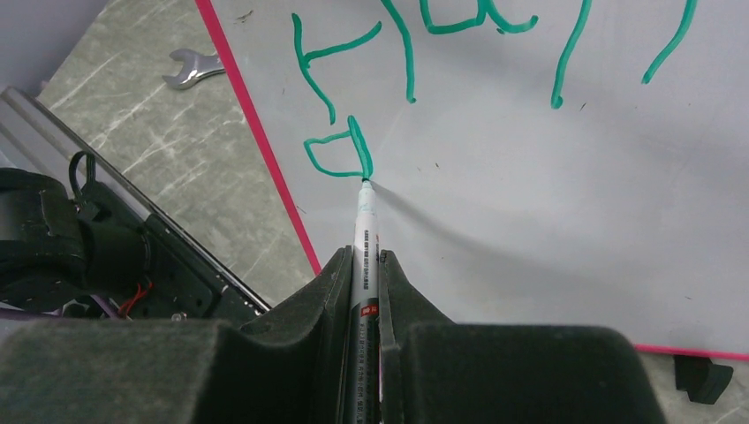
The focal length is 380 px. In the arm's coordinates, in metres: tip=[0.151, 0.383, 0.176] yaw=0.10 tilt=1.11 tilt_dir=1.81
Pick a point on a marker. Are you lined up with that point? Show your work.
Marker: at (362, 352)
Where the gripper would land if lowered straight down: (366, 258)
Error right in the image ~ 0.013 m
Error up in the image ~ -0.029 m
Image right, in the arm's axes = (cos(yaw), sin(yaw)) = (cos(0.10), sin(0.10)) = (0.995, 0.100)
Image up, in the arm's axes = (-sin(yaw), cos(yaw)) = (-0.100, 0.995)
Move = error right * image right + error up * image up = 0.013 * (0.995, 0.100) + (-0.029) * (-0.100, 0.995) = (0.016, -0.028) m
New position = tip + move = (0.151, 0.383) + (0.016, -0.028) = (0.167, 0.355) m
Length of the move = sqrt(0.016**2 + (-0.028)**2) = 0.032 m
Lined up (within 0.02 m)? 0.032 >= 0.02, so no
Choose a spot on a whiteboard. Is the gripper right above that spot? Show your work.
Whiteboard: at (565, 209)
Where the gripper would land if lowered straight down: (366, 258)
Error right in the image ~ 0.082 m
Error up in the image ~ 0.025 m
Image right, in the arm's axes = (cos(yaw), sin(yaw)) = (cos(0.10), sin(0.10)) = (0.995, 0.100)
Image up, in the arm's axes = (-sin(yaw), cos(yaw)) = (-0.100, 0.995)
Move = error right * image right + error up * image up = 0.082 * (0.995, 0.100) + 0.025 * (-0.100, 0.995) = (0.079, 0.033) m
New position = tip + move = (0.151, 0.383) + (0.079, 0.033) = (0.230, 0.416) m
Length of the move = sqrt(0.079**2 + 0.033**2) = 0.086 m
Lined up (within 0.02 m)? 0.086 >= 0.02, so no
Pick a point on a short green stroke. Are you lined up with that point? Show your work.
Short green stroke: at (354, 132)
Where the gripper would land if lowered straight down: (366, 258)
Error right in the image ~ -0.008 m
Error up in the image ~ 0.056 m
Image right, in the arm's axes = (cos(yaw), sin(yaw)) = (cos(0.10), sin(0.10)) = (0.995, 0.100)
Image up, in the arm's axes = (-sin(yaw), cos(yaw)) = (-0.100, 0.995)
Move = error right * image right + error up * image up = -0.008 * (0.995, 0.100) + 0.056 * (-0.100, 0.995) = (-0.014, 0.055) m
New position = tip + move = (0.151, 0.383) + (-0.014, 0.055) = (0.137, 0.438) m
Length of the move = sqrt((-0.014)**2 + 0.055**2) = 0.057 m
Lined up (within 0.02 m)? 0.057 >= 0.02, so no
